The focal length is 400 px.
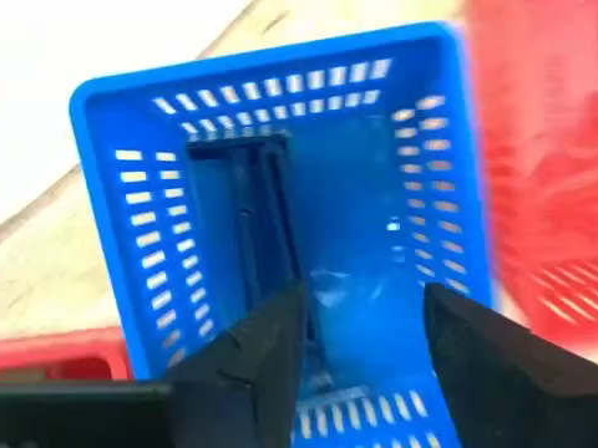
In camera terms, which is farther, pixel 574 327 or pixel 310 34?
pixel 310 34

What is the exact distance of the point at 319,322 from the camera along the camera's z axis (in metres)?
0.183

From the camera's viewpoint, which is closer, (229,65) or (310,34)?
(229,65)

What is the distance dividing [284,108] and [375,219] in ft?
0.205

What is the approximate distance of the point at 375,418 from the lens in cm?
17.0

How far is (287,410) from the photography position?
0.083 metres

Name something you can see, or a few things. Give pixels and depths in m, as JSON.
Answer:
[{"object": "blue basket", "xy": [113, 112], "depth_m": 0.125}, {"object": "dark stick", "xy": [259, 204], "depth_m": 0.171}]

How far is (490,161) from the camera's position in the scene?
175 mm

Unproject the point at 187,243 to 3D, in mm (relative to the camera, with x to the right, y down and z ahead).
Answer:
(-45, 8, 166)

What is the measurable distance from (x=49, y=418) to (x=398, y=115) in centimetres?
15.8

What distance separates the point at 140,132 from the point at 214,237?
0.057m

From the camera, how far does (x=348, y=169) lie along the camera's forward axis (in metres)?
0.175

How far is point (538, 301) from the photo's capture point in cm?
14.8

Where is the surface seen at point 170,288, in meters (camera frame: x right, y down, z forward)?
(-0.046, 0.023, 0.147)

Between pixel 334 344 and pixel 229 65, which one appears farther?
pixel 334 344

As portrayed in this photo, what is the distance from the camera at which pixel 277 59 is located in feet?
0.383

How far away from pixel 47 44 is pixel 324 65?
0.125 metres

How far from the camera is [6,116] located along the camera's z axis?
17.7 cm
